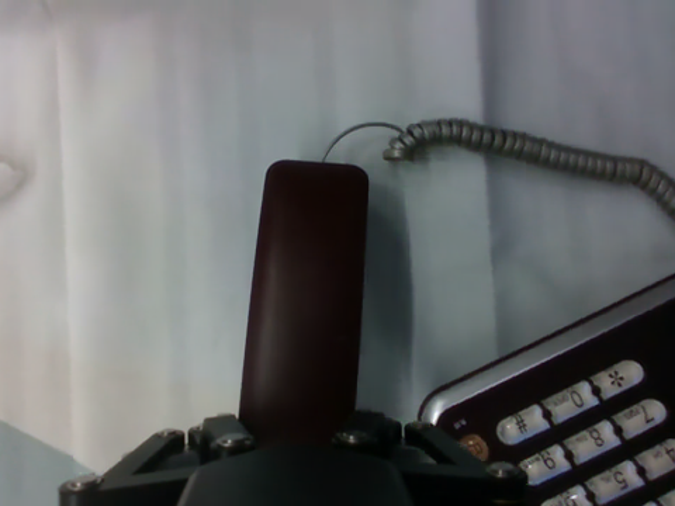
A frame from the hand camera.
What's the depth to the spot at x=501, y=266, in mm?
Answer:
~314 mm
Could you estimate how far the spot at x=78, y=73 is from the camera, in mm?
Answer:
~311 mm
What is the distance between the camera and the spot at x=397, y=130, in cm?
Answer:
~31.7 cm
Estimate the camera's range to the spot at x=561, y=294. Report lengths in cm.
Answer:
~31.5 cm
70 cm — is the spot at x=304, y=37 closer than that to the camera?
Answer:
yes
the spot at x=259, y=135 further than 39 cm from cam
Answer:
no
